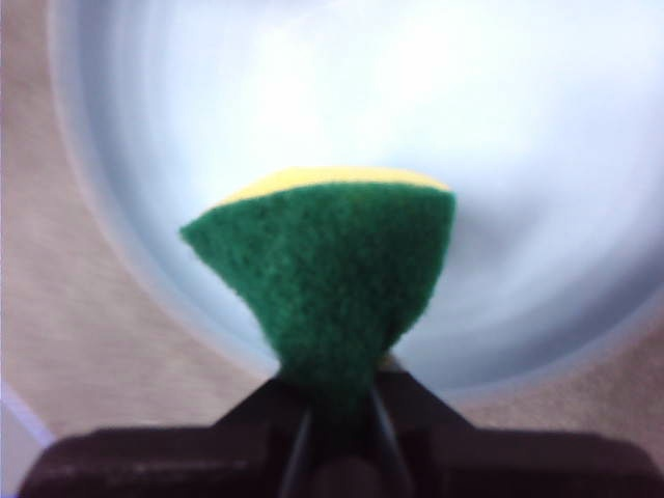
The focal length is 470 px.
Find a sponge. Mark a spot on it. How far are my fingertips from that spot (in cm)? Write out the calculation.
Where the fingertips would meet: at (339, 337), depth: about 13.4 cm
Sponge: at (333, 251), depth: about 9.2 cm
Forward = object depth - fingertip depth = 9.2 - 13.4 = -4.2 cm
Right of the fingertips: about -0.1 cm
Down from the fingertips: about -2.5 cm
Distance = sqrt(forward^2 + right^2 + down^2) = sqrt((-4.2)^2 + (-0.1)^2 + (-2.5)^2) = 4.9 cm
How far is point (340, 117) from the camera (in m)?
0.178
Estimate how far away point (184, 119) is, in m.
0.191
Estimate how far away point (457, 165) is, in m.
0.175
